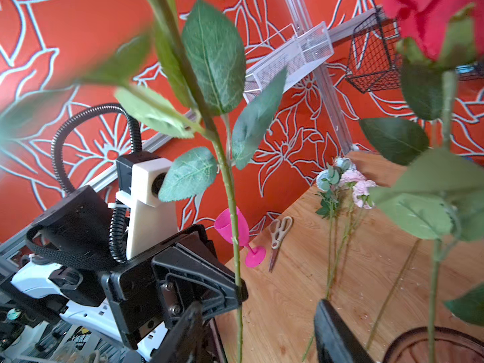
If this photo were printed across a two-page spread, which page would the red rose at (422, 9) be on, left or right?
right

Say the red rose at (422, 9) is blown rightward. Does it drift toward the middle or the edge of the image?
the edge

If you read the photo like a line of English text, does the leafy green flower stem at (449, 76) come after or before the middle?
after

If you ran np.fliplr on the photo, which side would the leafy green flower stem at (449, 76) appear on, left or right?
left

